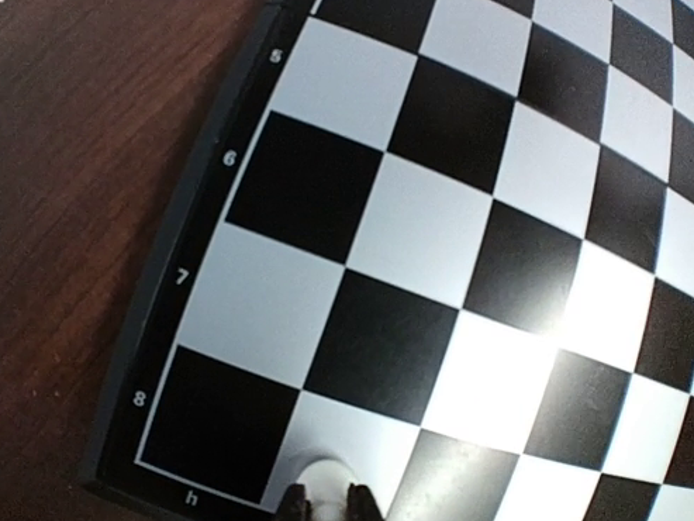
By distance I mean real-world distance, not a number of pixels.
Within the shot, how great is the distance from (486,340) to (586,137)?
71 mm

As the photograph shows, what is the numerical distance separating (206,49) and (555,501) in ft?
0.563

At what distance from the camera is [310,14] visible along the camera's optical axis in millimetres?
122

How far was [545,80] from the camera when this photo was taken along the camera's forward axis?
0.131m

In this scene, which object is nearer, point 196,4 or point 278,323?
point 278,323

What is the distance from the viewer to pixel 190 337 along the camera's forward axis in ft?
0.353

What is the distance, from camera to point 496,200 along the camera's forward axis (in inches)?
4.86

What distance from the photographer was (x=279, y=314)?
11.1 cm

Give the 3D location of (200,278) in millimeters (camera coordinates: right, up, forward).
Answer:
(-35, -4, 110)

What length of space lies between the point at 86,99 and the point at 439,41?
0.108m

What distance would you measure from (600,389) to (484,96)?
9.1cm

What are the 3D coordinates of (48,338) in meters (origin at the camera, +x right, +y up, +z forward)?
(-0.085, -0.023, 0.116)

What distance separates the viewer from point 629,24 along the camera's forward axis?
14.1 centimetres

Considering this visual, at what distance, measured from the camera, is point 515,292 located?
12.1 centimetres

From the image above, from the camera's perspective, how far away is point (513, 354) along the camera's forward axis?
0.392 ft

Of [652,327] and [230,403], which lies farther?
[652,327]

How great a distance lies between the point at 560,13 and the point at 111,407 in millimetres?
181

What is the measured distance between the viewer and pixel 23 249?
0.117 m

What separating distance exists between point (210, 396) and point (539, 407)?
0.087 meters

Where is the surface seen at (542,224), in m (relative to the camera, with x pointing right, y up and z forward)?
(0.055, 0.010, 0.125)

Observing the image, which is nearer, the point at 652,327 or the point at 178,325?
the point at 178,325
